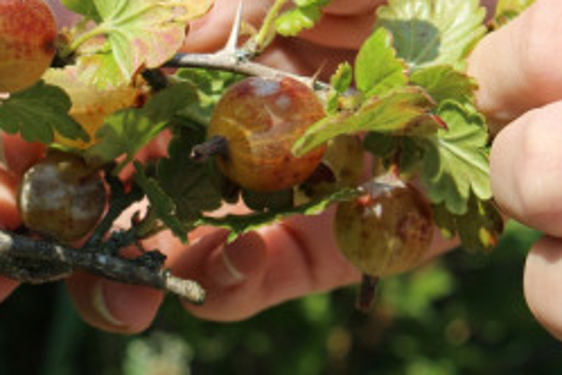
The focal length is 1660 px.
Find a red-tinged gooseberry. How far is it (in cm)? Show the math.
Position in the image: (265, 132)
Opposite edges: (260, 190), (271, 80)
Size in pixels = √((271 - 260)² + (190 - 80)²) = 111 px
True size ≈ 1.7 cm
Distance = focal length · true size / size in pixels = 1660 · 1.7 / 111 = 25.4 cm
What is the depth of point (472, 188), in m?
0.27
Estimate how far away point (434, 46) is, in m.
0.28
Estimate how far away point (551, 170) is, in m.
0.25
